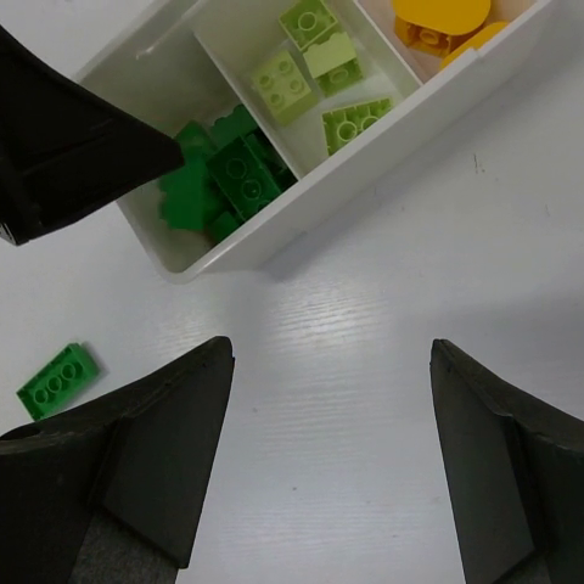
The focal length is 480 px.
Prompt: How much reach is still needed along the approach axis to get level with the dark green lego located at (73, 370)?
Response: The gripper's remaining advance to be level with the dark green lego located at (73, 370) is 4.2 inches.

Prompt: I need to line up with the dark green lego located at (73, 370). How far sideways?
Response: Measured left/right from the fingertips, the dark green lego located at (73, 370) sits 8.2 inches to the left.

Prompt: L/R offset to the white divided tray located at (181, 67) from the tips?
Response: Relative to the jaws, the side-to-side position of the white divided tray is 4.1 inches to the left.

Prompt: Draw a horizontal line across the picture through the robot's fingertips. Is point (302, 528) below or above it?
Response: Point (302, 528) appears below the robot's fingertips in the picture.

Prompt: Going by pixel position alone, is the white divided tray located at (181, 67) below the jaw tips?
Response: No.

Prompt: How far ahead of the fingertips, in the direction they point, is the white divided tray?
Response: To be level with the white divided tray, the gripper must still advance 9.0 inches.

